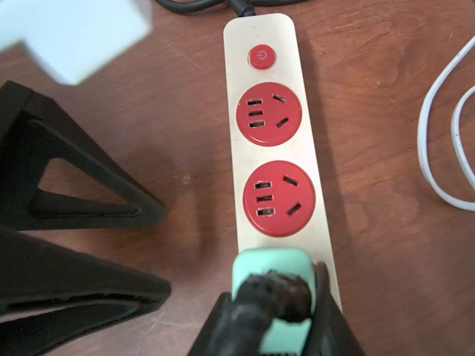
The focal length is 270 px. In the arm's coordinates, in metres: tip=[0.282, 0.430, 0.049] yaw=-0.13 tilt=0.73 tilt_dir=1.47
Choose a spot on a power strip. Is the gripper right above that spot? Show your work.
Power strip: pixel (277, 154)
Spot straight below the gripper: (279, 309)
Offset right in the image: about -0.002 m
Offset up in the image: about 0.064 m
Image right, in the arm's axes = (cos(yaw), sin(yaw)) = (cos(-0.13), sin(-0.13)) = (0.992, -0.130)
Image up, in the arm's axes = (-sin(yaw), cos(yaw)) = (0.130, 0.992)
Move = offset right * image right + offset up * image up = -0.002 * (0.992, -0.130) + 0.064 * (0.130, 0.992) = (0.006, 0.064) m
Target = tip + move = (0.282, 0.430) + (0.006, 0.064) = (0.288, 0.494) m
Distance to move = sqrt(0.006^2 + 0.064^2) = 0.064 m
Lined up (within 0.02 m)? 0.064 >= 0.02, so no
